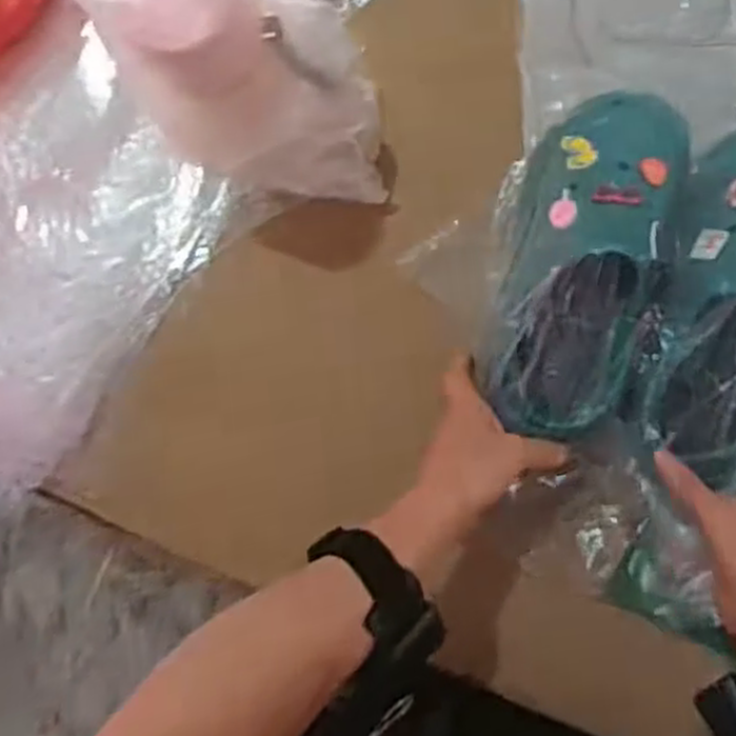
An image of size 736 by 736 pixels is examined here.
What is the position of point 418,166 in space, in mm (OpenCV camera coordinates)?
(55, -209, 845)

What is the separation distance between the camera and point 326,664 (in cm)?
43.4

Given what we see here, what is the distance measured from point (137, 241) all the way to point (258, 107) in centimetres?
19.3

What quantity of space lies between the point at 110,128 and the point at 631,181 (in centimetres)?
38.9

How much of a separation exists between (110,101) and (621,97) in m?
0.383

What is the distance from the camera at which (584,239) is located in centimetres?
53.6

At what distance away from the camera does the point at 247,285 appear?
2.263 feet

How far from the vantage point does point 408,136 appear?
2.733 feet

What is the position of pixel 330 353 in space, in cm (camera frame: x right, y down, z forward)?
(-2.4, -1.8, 70.1)

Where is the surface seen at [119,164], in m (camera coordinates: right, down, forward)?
(-0.177, -0.157, 0.657)

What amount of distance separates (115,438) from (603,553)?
0.380m

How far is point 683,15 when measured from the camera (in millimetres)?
561

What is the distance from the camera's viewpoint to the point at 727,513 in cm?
50.6

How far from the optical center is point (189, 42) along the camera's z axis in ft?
1.401

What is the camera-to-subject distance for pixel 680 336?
0.523 metres

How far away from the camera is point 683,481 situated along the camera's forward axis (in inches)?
20.52

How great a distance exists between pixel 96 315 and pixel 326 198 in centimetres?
18.7

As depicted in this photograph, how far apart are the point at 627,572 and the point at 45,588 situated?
1.118 m
